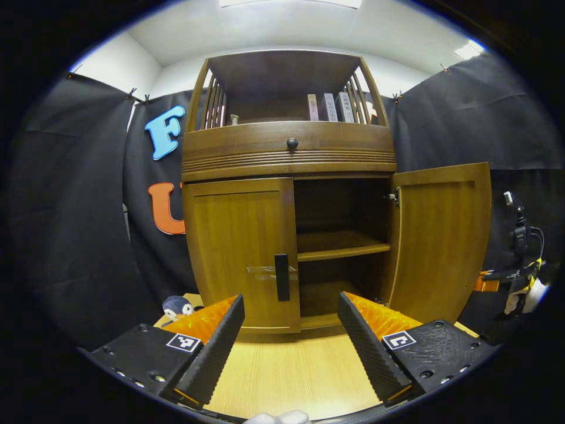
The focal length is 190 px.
**From where this photo was taken, how far away is the spot at (410, 278)? (in m) Roughly is fine.**
0.34 metres

**What's the distance to the spot at (166, 139) from the camera position? (in m) Roughly is fine.**
0.79 metres

**Check if the spot at (253, 262) is closer to camera than the spot at (429, 156).**
yes

**depth of the spot at (333, 116)
(in m) Roughly is fine.**
0.59 metres

**Distance from camera: which is greater, the spot at (153, 183) or the spot at (396, 236)?**
the spot at (153, 183)

**Could you work out the distance between the spot at (333, 116) and the spot at (410, 278)? (in m) Roughly is fine.**
0.64 metres

